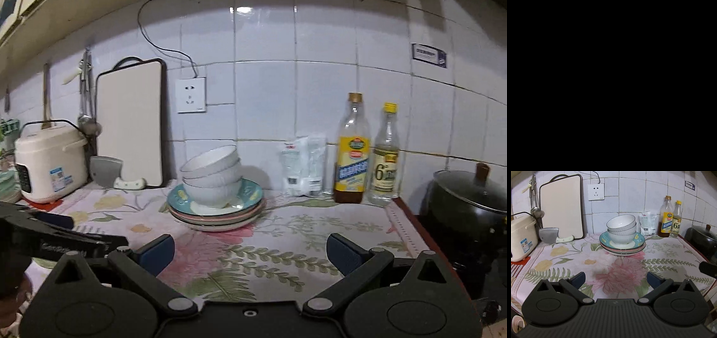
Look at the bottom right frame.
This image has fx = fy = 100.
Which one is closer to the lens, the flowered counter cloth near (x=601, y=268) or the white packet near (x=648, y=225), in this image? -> The flowered counter cloth, I think.
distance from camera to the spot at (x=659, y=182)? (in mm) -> The camera is 415 mm from the spot at (x=659, y=182).
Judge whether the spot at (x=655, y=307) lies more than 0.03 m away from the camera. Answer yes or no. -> Yes.
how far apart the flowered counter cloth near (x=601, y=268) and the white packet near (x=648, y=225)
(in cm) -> Around 37 cm, point to point.
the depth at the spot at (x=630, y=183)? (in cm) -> 42 cm, roughly.
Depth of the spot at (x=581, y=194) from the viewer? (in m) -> Estimated at 0.41 m.
